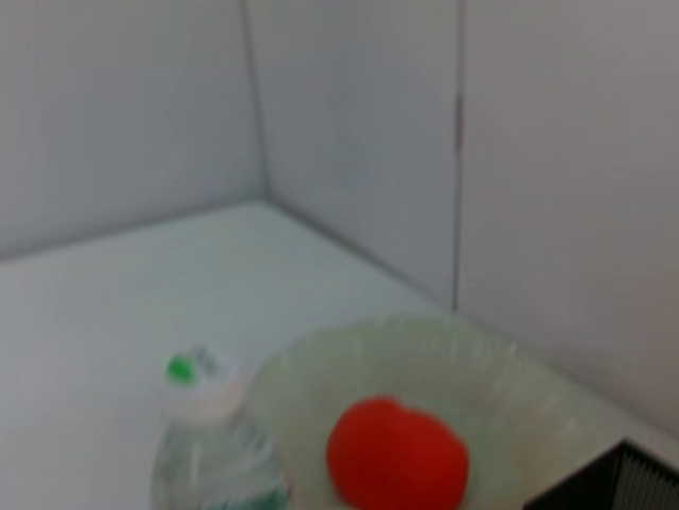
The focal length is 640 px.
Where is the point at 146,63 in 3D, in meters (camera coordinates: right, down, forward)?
(-0.222, -0.221, 0.753)

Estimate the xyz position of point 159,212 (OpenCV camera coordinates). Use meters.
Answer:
(-0.230, -0.054, 0.829)

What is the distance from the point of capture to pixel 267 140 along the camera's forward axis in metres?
0.84

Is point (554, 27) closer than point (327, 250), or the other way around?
point (554, 27)

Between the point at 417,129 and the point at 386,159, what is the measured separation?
0.06m

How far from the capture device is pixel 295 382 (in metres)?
0.46

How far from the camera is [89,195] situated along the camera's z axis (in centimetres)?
77.4

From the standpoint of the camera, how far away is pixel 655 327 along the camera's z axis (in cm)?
43.0

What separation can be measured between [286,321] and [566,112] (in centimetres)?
31.8

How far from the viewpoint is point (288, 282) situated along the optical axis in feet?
2.28

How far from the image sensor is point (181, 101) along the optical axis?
79.1 centimetres

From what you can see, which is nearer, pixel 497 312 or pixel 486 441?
pixel 486 441

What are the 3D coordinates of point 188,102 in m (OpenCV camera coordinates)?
(-0.185, -0.186, 0.796)

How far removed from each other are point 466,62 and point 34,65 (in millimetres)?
464

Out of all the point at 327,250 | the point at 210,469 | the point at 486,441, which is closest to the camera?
the point at 210,469

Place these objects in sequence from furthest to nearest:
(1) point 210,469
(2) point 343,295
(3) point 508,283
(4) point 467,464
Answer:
1. (2) point 343,295
2. (3) point 508,283
3. (4) point 467,464
4. (1) point 210,469

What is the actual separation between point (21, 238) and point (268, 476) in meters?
0.60

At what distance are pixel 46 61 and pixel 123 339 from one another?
1.049 feet

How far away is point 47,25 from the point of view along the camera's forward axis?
0.68 m

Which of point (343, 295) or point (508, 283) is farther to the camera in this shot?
point (343, 295)

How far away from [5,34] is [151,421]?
43.9 centimetres

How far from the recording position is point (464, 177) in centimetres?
54.1

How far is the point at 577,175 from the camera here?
1.462ft
